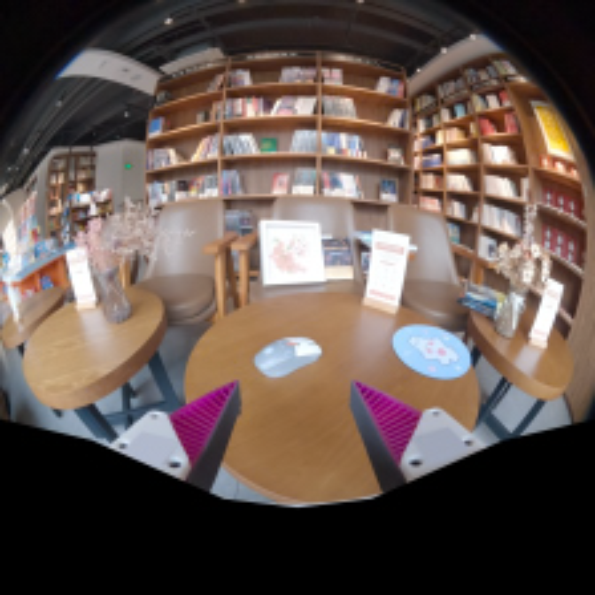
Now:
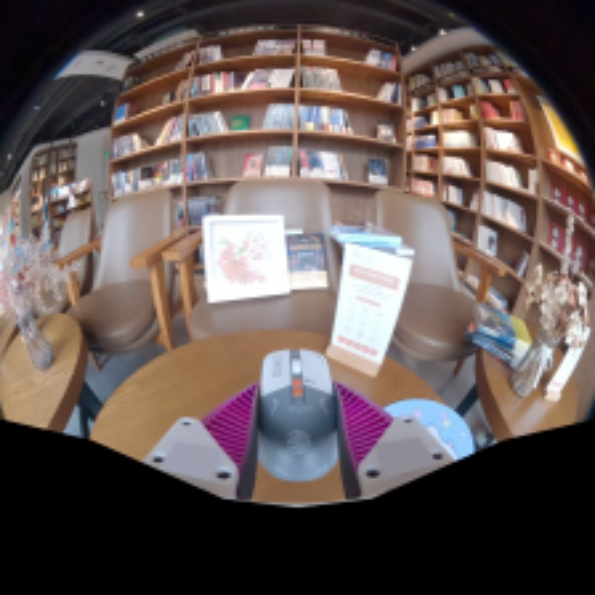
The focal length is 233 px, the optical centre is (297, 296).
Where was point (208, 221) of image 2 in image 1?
[264, 224]
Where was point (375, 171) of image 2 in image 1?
[387, 190]
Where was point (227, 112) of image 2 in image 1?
[257, 135]
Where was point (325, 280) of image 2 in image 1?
[351, 273]
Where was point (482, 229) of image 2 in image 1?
[482, 239]
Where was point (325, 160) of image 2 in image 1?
[344, 181]
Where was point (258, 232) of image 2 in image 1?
[301, 235]
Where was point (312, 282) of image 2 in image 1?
[341, 275]
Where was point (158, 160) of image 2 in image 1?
[192, 175]
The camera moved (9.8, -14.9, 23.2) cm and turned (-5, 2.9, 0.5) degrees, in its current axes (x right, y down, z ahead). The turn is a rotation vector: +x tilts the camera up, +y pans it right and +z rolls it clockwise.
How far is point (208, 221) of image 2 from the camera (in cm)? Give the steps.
Same point in image 1: (264, 224)
Lens distortion: too large to triangulate
Depth ≈ 69.9 cm
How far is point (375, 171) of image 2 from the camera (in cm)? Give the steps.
Same point in image 1: (387, 190)
Lens distortion: too large to triangulate
Depth ≈ 162.2 cm
